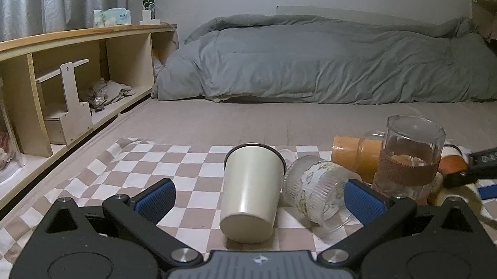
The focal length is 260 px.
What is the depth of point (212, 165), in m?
0.416
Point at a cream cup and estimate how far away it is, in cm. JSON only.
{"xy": [250, 193], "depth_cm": 25.9}
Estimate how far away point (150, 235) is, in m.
0.068
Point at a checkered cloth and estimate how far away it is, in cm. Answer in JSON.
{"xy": [147, 162], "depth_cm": 41.0}
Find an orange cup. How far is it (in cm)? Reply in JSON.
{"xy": [354, 156], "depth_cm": 31.5}
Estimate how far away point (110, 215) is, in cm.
7.9
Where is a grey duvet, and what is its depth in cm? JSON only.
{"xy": [329, 56], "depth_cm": 102.3}
